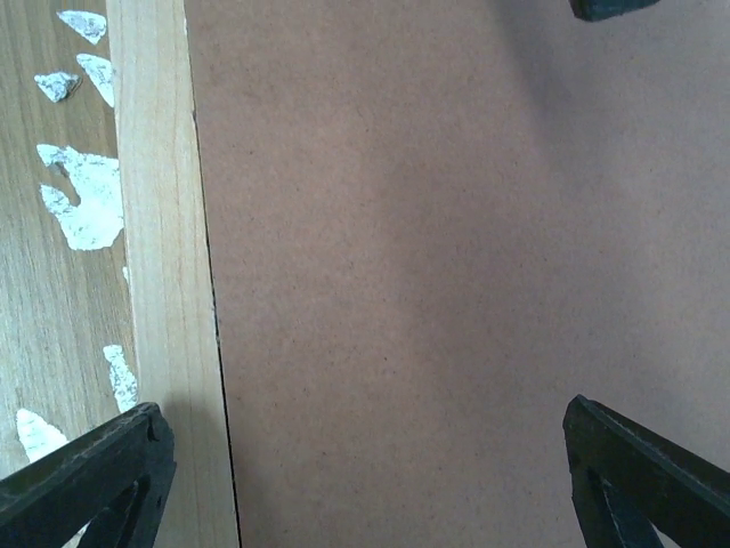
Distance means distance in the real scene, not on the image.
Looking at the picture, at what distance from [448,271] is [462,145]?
4.1 cm

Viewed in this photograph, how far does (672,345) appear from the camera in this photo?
0.527ft

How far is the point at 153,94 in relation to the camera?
0.110 metres

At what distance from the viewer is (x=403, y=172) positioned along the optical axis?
0.132 meters

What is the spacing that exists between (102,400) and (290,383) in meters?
0.052

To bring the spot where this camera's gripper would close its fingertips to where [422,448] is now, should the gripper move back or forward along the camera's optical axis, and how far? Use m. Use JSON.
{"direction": "forward", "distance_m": 0.027}

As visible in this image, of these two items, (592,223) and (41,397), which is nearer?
(41,397)

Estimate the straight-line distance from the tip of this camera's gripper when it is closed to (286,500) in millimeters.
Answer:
33

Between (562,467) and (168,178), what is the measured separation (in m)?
0.140

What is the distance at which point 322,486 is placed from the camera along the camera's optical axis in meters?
0.112

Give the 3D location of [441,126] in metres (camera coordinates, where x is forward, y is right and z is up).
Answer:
(0.139, 0.023, 0.047)

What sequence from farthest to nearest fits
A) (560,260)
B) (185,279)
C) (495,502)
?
(560,260)
(495,502)
(185,279)

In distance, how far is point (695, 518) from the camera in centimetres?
5.8

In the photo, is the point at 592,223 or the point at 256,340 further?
the point at 592,223

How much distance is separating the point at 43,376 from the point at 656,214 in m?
0.206

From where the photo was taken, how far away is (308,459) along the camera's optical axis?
11.2 cm

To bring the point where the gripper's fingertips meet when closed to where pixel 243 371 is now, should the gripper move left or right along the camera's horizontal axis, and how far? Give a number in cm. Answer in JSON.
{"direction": "left", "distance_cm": 3.1}

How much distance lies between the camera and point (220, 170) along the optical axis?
0.371ft

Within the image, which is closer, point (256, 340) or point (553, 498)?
point (256, 340)

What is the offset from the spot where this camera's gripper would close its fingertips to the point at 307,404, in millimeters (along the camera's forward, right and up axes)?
(18, -16, 0)

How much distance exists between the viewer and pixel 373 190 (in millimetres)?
128

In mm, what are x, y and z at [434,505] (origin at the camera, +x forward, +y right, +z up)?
(122, 18, -63)

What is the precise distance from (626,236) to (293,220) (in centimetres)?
12.1

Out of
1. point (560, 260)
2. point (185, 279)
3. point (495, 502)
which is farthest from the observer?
point (560, 260)

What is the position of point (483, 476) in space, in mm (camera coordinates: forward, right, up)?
(128, 33, -58)

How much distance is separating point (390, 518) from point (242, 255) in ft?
0.259

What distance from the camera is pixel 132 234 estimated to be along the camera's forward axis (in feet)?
0.341
